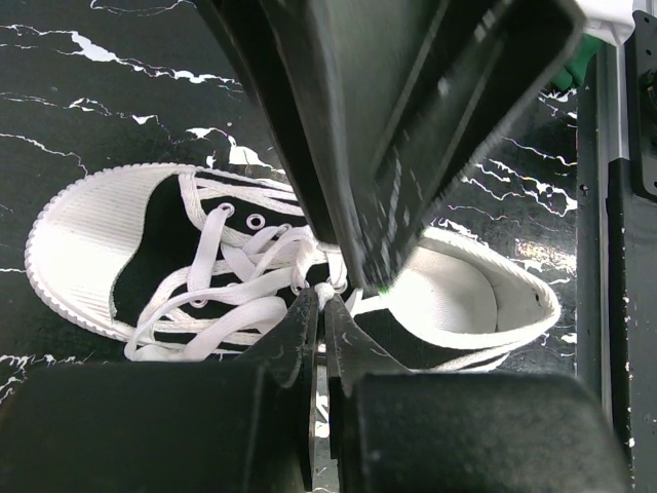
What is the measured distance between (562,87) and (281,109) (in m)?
0.330

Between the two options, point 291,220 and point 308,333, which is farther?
point 291,220

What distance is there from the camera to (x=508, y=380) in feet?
0.113

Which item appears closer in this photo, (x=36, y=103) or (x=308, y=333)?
(x=308, y=333)

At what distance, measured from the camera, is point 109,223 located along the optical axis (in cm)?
18.2

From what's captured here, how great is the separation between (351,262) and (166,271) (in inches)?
4.28

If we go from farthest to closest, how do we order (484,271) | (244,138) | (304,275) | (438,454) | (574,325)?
1. (574,325)
2. (244,138)
3. (484,271)
4. (304,275)
5. (438,454)

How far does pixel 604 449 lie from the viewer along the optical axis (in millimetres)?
31

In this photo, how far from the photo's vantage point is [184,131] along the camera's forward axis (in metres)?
0.242

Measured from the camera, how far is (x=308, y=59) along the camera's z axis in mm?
68

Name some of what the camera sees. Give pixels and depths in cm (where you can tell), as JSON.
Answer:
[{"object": "white laces", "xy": [241, 293]}, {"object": "shoe", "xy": [154, 252], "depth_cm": 18.2}]

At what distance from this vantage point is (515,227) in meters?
0.291

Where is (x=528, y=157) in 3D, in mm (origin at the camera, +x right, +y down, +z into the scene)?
(155, -72, 311)

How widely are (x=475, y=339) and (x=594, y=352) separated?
179 mm

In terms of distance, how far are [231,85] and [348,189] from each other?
0.203 metres

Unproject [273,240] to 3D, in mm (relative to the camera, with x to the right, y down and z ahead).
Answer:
(-25, -4, 180)

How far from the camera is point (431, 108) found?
0.300ft

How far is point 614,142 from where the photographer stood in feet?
1.130
